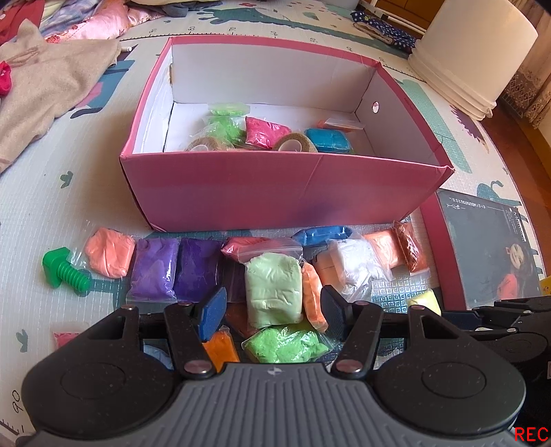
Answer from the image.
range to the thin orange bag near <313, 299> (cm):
19
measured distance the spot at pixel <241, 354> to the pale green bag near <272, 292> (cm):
6
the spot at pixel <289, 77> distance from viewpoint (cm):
31
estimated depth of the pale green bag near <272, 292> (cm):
19
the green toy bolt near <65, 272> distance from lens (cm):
18
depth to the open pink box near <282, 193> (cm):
20
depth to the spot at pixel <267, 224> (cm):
25
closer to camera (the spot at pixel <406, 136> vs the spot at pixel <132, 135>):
spot at pixel <132, 135>
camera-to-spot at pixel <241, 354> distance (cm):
19
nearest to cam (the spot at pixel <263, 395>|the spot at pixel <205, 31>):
spot at pixel <263, 395>
